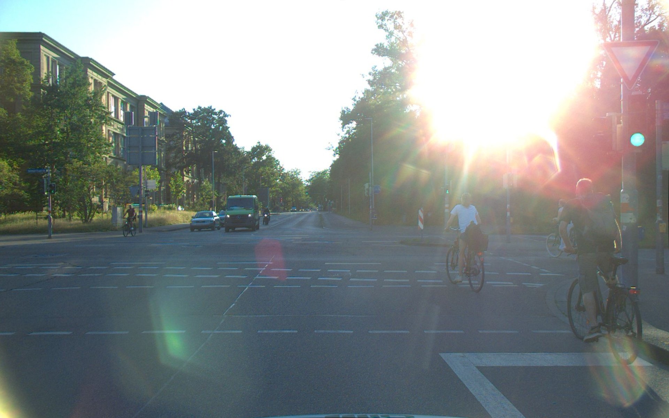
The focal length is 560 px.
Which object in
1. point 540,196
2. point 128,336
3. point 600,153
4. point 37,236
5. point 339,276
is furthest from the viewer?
point 540,196

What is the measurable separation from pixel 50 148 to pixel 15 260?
28.4 metres

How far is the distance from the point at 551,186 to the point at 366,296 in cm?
3333

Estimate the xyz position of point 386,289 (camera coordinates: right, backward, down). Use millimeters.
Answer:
(867, -10492, 1490)

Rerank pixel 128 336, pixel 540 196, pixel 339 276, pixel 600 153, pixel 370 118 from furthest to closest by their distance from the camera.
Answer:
pixel 370 118, pixel 540 196, pixel 600 153, pixel 339 276, pixel 128 336

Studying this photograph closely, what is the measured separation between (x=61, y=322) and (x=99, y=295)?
7.72ft

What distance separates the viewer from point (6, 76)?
46918mm

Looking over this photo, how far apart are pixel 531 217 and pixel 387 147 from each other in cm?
1551

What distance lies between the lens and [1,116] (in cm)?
4482

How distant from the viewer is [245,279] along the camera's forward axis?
12.0 m

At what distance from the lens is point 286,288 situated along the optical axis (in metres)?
10.8

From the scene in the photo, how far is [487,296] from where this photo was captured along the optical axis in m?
9.62

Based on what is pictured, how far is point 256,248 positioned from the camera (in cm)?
2075

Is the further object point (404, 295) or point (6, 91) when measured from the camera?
point (6, 91)

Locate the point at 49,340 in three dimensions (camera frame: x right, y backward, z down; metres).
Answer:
(-3.43, -6.65, 1.52)

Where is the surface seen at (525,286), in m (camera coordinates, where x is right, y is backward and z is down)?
(3.60, -10.88, 1.49)

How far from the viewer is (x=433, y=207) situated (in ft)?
145

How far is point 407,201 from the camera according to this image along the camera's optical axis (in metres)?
44.8

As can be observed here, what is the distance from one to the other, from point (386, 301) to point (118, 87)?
224 ft

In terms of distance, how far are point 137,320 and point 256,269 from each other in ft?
20.4

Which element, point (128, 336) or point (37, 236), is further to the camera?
point (37, 236)

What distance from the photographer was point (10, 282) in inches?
480

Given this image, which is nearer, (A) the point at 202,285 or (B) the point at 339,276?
(A) the point at 202,285
